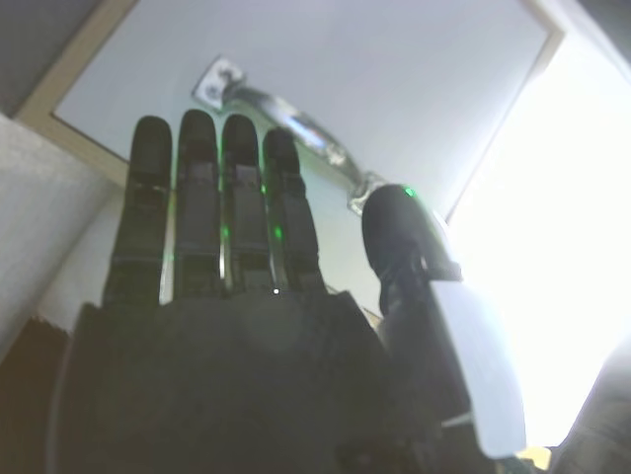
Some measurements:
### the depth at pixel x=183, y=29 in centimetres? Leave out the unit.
19.2

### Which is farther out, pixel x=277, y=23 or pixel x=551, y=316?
pixel x=551, y=316

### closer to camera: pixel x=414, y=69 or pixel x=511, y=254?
pixel x=414, y=69

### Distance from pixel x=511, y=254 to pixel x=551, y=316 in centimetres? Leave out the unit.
13.2

